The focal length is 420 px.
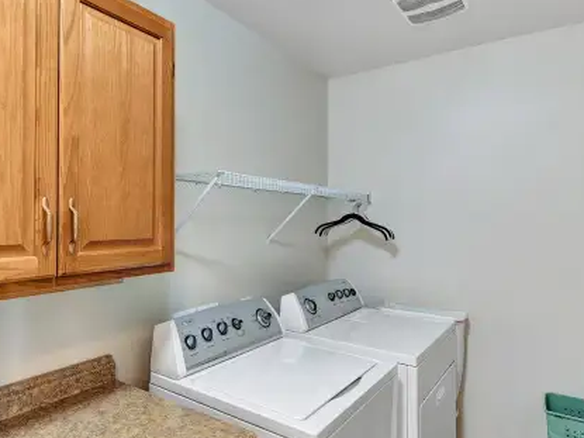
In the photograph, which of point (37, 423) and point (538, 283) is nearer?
point (37, 423)

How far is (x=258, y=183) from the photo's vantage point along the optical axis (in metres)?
1.76

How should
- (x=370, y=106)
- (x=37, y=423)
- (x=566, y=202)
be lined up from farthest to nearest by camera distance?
1. (x=370, y=106)
2. (x=566, y=202)
3. (x=37, y=423)

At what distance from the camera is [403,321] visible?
2263 millimetres

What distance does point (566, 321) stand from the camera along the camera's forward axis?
2.31 meters

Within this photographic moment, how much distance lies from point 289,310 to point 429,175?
1247 millimetres

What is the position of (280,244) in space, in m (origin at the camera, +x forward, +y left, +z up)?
(2.46, 0.08, -0.15)

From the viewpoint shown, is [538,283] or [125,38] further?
[538,283]

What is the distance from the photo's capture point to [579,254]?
7.52ft

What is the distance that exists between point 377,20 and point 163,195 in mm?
1531

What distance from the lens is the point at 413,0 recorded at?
1982mm

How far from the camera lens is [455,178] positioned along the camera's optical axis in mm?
2575

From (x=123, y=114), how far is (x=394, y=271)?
2050mm

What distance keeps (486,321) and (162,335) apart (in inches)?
73.0

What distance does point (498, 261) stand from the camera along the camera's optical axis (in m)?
2.45

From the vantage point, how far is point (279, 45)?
95.5 inches

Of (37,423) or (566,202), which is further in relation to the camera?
(566,202)

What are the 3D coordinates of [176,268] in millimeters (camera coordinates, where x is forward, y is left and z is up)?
(1733, 498, -211)

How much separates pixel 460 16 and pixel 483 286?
1.42m

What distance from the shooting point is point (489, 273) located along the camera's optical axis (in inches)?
97.3

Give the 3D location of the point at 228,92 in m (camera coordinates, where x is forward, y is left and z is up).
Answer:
(2.06, 0.32, 0.62)

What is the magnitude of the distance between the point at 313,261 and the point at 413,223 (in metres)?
0.66

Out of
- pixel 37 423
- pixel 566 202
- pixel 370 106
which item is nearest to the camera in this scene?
pixel 37 423
